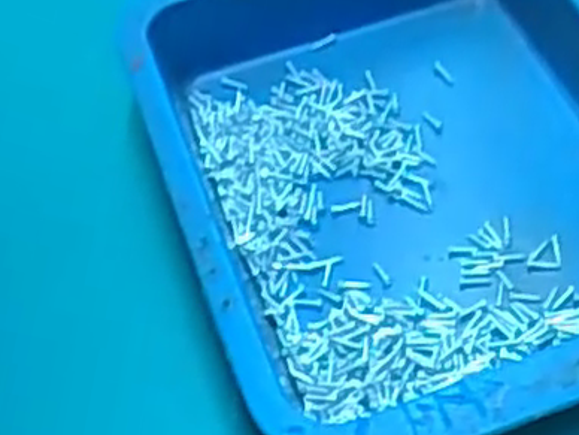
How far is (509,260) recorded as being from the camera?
0.818 feet

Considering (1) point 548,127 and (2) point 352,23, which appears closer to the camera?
(1) point 548,127

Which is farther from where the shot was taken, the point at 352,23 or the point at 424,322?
the point at 352,23

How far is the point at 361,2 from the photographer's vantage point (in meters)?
0.301

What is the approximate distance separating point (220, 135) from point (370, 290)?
64 millimetres

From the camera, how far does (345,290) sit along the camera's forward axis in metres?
0.249

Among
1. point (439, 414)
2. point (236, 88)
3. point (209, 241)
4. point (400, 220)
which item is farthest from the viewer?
point (236, 88)

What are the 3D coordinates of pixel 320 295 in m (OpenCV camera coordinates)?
(0.007, 0.018, 0.251)

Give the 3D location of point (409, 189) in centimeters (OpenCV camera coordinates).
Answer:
(3.0, -0.7, 26.7)

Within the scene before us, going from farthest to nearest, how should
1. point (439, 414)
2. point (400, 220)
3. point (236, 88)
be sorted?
point (236, 88) > point (400, 220) > point (439, 414)

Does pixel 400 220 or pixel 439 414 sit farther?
pixel 400 220

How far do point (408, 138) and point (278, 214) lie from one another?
0.040 m

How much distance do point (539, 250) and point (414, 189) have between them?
1.43 inches

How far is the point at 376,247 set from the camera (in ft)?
0.841

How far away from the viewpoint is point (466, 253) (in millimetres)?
251

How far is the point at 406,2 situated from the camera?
1.008ft

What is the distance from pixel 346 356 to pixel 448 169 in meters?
0.062

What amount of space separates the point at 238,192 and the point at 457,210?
5.4cm

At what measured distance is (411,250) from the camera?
9.98 inches

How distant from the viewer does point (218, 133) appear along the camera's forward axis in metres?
0.284

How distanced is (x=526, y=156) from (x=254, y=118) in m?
0.072

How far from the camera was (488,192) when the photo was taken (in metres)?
0.262

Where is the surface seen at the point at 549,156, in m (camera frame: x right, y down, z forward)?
(0.066, -0.016, 0.268)
